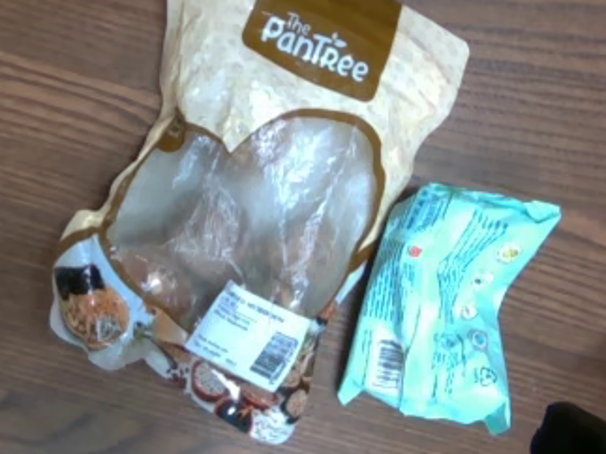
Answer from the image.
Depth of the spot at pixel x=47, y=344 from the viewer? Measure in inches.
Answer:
11 inches
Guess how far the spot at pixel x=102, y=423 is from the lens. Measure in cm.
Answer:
30 centimeters
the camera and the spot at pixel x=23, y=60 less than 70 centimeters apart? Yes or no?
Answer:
Yes
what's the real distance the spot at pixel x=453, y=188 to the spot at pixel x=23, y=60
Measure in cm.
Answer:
22 centimeters
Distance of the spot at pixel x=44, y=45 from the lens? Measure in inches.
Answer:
11 inches
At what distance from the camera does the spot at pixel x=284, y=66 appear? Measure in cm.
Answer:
28 centimeters
